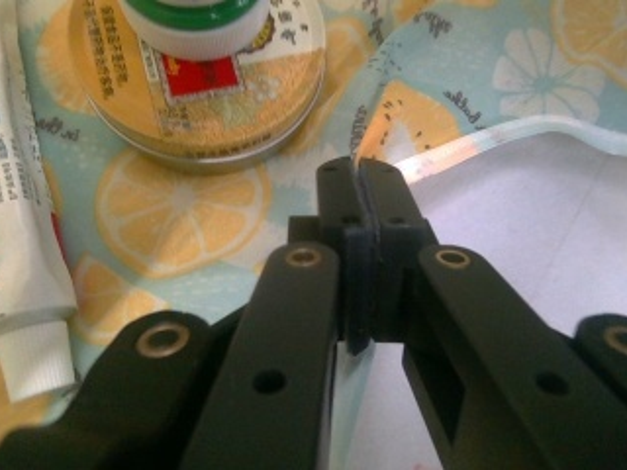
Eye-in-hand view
The camera's distance to the white tube at (2, 196) comes out to 12.0 cm.
Checking the surface at (471, 46) against the surface at (155, 194), the farther from the camera turns out to be the surface at (471, 46).
From the lens, the surface at (486, 46) is about 15.9 cm away.
A string stretched from the white tube at (2, 196) to the surface at (471, 46) would measure 16.3 cm.
Measured from the camera, the surface at (271, 179) sits behind the surface at (420, 363) by 5.4 cm.
